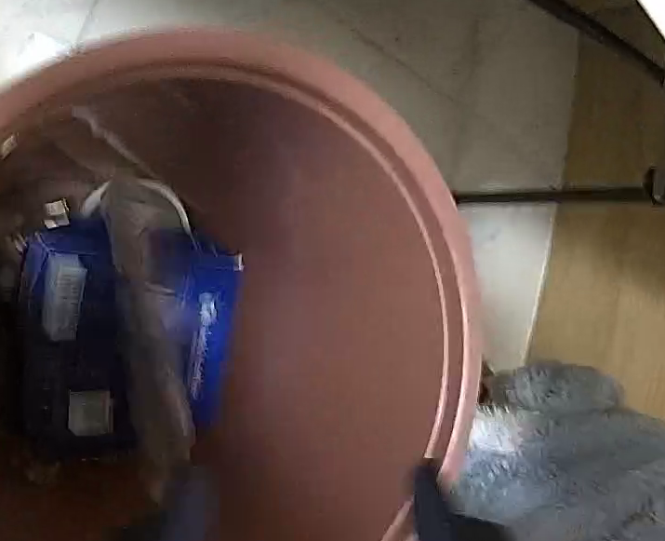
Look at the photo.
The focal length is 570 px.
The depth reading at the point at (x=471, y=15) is seventy-nine centimetres.
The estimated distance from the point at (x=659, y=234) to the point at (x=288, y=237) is seventy-one centimetres.
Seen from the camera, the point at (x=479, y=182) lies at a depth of eighty centimetres.
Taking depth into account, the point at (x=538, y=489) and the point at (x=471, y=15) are seventy-one centimetres apart.
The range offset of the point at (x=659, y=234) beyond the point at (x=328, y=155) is fifty-five centimetres.
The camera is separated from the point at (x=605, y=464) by thirty-one centimetres.
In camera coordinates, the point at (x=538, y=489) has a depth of thirty-two centimetres.
